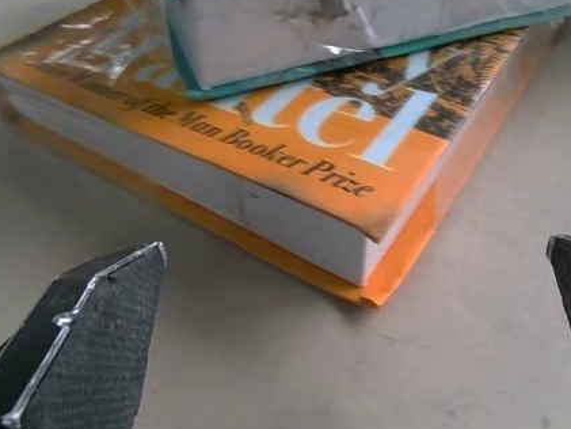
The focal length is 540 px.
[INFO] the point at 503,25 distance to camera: 174 mm
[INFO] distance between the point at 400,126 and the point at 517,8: 69 mm
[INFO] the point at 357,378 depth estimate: 135 mm
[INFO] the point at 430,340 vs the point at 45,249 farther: The point at 45,249
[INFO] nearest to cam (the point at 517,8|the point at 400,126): The point at 400,126
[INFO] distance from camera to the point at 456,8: 163 mm
